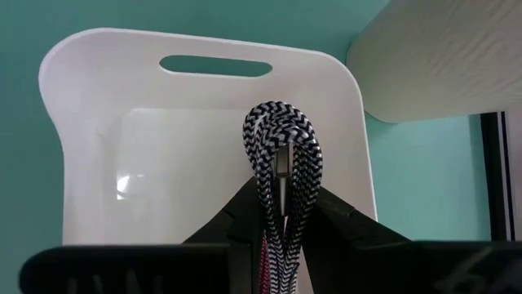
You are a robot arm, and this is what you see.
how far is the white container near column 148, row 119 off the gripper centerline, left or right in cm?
8.6 centimeters left
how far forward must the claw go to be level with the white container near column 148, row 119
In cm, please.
7.7 centimeters
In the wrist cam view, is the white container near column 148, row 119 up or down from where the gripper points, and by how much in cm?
0.9 centimeters up
